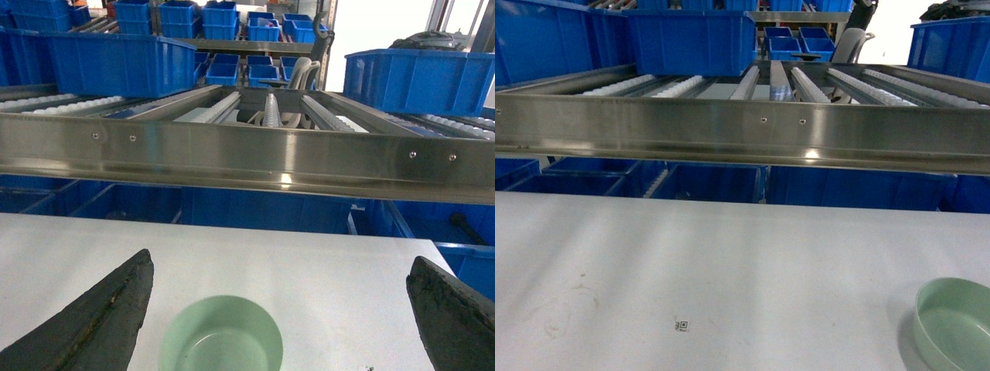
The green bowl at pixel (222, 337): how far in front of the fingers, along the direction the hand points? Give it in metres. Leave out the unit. 0.144
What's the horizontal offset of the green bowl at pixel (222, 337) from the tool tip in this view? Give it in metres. left: 0.047
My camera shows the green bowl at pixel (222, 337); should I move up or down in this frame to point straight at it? down
